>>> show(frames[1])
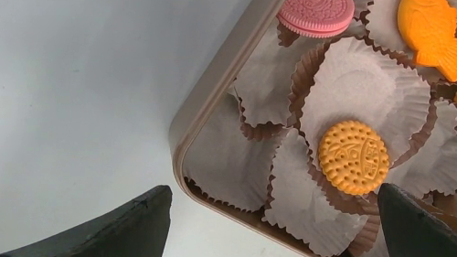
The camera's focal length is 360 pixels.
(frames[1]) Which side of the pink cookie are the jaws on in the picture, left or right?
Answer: left
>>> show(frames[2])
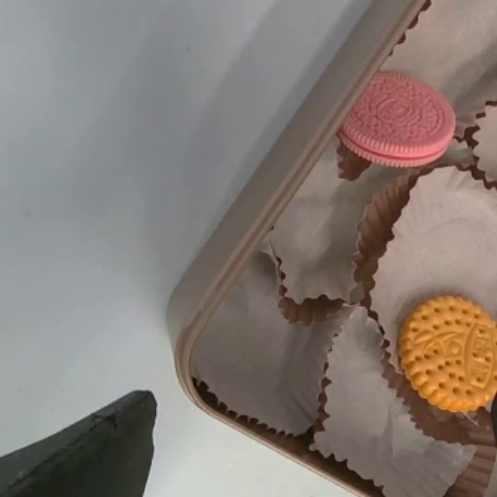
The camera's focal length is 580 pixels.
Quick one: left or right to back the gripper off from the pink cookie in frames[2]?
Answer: left
